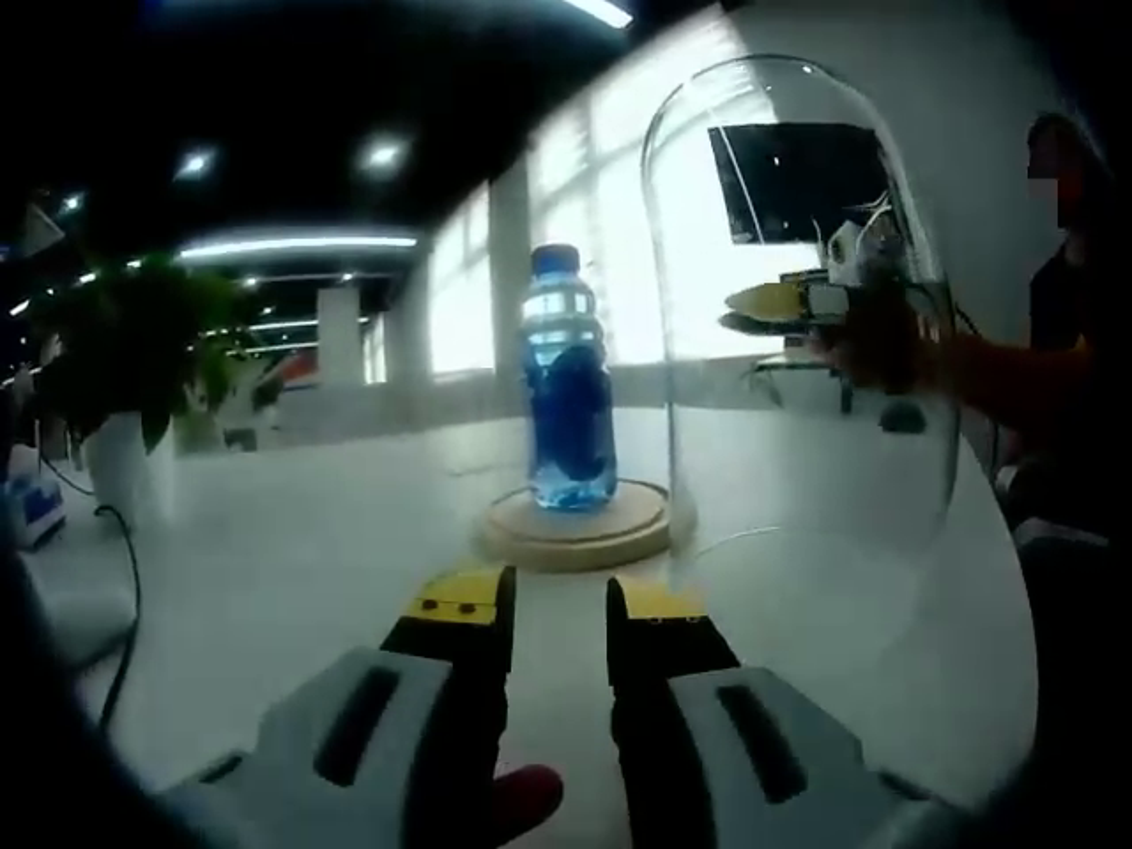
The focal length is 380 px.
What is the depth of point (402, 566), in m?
0.224
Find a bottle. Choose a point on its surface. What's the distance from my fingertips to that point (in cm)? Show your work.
Where the fingertips would meet: at (567, 555), depth ≈ 12.4 cm
Bottle: at (563, 336), depth ≈ 26.4 cm
Ahead = object depth - fingertip depth = 26.4 - 12.4 = 14.0 cm
Right of the fingertips ≈ -0.6 cm
Down from the fingertips ≈ -10.3 cm
Straight-line distance = √(ahead² + right² + down²) = √(14.0² + (-0.6)² + (-10.3)²) = 17.4 cm
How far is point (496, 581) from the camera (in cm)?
10.0
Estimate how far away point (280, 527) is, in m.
0.275
